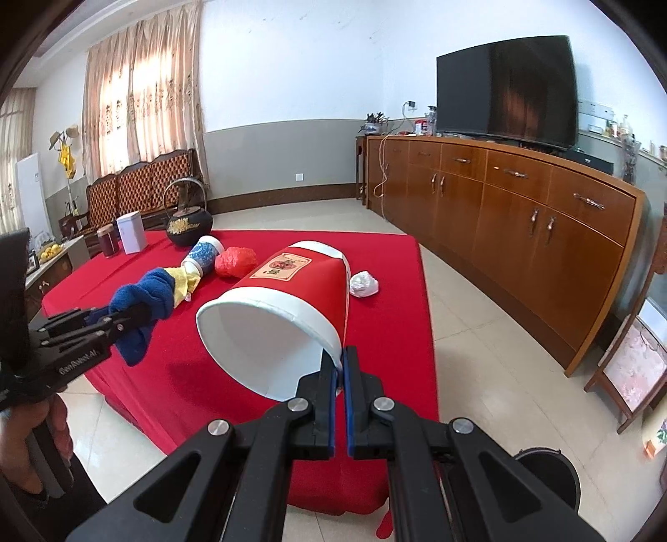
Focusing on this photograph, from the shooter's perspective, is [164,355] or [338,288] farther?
[164,355]

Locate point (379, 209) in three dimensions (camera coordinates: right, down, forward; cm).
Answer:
(39.7, -73.6, 226.7)

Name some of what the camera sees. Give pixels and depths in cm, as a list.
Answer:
- red paper cup (288, 308): 9.9 cm

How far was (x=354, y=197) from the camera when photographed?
2.943 metres

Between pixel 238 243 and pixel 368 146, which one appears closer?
pixel 238 243

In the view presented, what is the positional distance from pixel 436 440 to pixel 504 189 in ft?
4.020

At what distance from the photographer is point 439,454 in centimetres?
6.2

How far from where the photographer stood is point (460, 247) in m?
1.317

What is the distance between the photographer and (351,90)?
2.246m

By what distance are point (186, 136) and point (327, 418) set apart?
3.030m

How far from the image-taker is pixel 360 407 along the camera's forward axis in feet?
0.253

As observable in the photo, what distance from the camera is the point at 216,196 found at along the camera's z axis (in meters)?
2.521

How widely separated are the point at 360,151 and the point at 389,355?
2757mm

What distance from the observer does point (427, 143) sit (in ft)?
4.469

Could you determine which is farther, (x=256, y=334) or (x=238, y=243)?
(x=238, y=243)

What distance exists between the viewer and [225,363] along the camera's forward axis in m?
0.130

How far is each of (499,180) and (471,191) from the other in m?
0.211

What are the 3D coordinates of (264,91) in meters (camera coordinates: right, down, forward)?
(-0.774, -2.104, 2.049)
